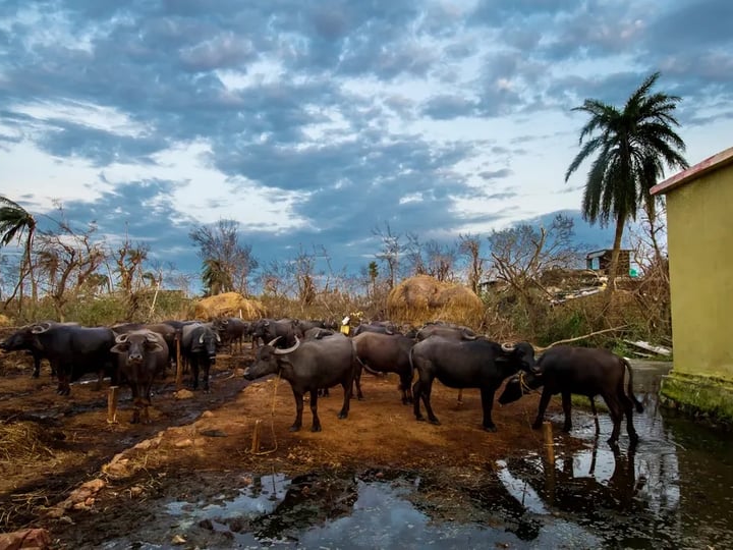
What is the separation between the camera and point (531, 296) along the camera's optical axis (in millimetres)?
19798

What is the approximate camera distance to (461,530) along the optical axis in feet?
15.5

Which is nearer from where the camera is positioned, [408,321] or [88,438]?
[88,438]

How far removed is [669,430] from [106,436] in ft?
27.3

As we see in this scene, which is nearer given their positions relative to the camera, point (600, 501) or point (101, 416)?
point (600, 501)

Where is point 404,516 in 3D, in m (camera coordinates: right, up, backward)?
(0.36, -2.28, -5.02)

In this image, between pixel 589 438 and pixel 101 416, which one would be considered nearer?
pixel 589 438

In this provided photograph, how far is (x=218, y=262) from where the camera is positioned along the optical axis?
36974 mm

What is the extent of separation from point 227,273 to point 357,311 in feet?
45.6

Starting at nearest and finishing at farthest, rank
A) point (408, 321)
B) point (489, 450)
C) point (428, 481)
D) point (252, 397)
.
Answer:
point (428, 481) → point (489, 450) → point (252, 397) → point (408, 321)

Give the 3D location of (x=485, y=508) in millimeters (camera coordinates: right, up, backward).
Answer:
(1153, -2272, -5170)

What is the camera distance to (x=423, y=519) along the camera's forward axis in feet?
16.2

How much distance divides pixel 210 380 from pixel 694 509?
1112 cm

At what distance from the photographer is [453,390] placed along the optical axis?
11830mm

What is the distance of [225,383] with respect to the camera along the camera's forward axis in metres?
13.1

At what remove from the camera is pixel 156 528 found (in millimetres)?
4735

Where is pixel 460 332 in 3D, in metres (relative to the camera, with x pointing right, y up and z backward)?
(2.07, -1.27, -11.70)

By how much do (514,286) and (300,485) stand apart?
1473cm

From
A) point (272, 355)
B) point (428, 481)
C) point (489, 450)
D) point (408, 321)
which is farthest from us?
point (408, 321)

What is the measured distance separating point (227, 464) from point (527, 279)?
50.8ft

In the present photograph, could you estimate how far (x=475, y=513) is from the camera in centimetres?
505

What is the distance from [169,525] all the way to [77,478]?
191 centimetres

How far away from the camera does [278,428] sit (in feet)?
26.8
